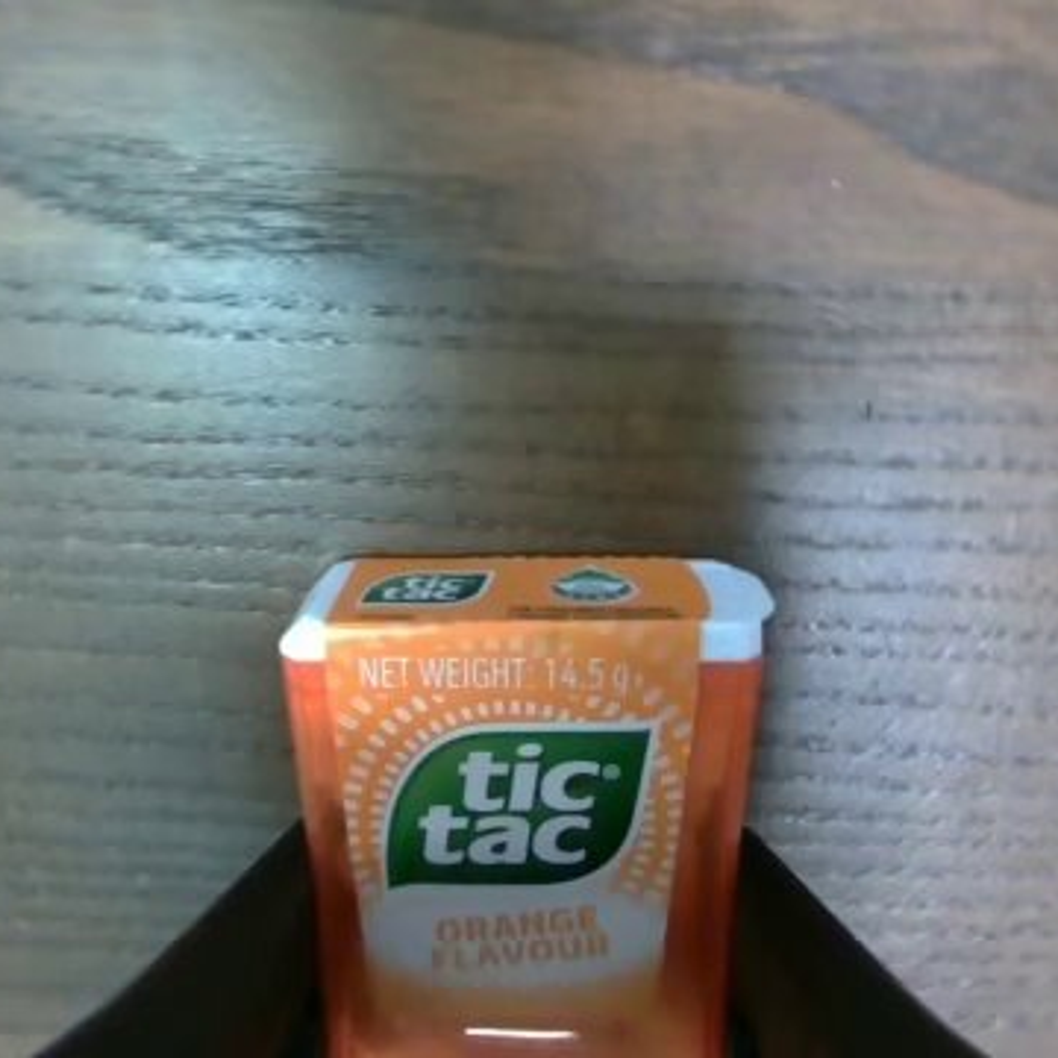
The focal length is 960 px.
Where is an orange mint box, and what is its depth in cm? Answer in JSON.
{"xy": [521, 689], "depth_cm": 7.1}
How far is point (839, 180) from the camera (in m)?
0.08
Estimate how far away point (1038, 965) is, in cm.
10.0
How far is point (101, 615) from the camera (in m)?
0.09
